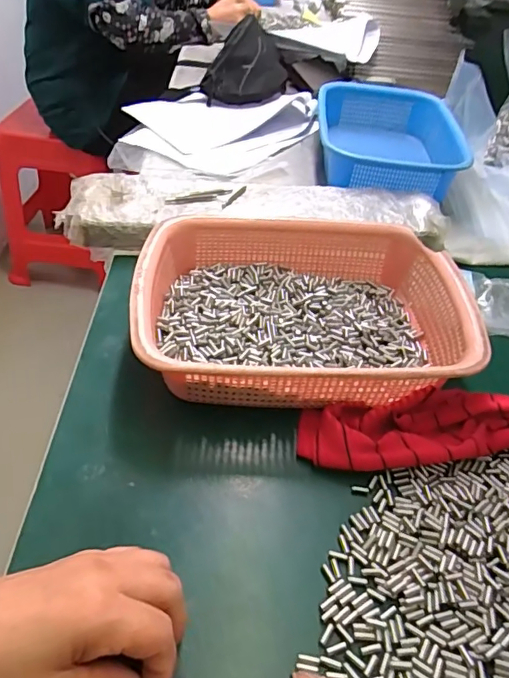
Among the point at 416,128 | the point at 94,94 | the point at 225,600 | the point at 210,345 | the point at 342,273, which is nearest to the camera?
the point at 225,600

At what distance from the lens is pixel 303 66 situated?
3.393ft

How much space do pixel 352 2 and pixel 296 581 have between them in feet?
4.162

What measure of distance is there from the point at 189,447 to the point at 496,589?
0.244 metres

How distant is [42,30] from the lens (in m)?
1.175

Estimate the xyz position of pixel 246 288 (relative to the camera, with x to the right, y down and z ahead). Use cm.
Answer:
(-0.8, -5.2, 52.5)

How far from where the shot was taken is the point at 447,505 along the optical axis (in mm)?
388

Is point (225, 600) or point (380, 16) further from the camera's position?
point (380, 16)

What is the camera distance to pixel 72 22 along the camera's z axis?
44.78 inches

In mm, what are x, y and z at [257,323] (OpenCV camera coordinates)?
(3, -15, 478)

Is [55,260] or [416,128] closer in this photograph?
[416,128]

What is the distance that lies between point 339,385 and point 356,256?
0.650ft

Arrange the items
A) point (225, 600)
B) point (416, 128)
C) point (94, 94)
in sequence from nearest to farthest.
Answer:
1. point (225, 600)
2. point (416, 128)
3. point (94, 94)

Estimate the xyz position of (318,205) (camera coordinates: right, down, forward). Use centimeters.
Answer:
(8.0, -16.6, 63.5)

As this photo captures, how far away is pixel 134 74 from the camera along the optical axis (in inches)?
48.45

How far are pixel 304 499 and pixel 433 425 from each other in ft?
0.426

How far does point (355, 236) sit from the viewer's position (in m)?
0.543

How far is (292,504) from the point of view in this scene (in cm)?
38.8

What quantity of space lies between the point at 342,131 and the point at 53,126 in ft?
2.694

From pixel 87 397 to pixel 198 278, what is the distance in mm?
164

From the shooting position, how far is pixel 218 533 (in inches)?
14.42

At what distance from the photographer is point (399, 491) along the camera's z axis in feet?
1.301

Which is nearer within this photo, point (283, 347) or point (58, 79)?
point (283, 347)
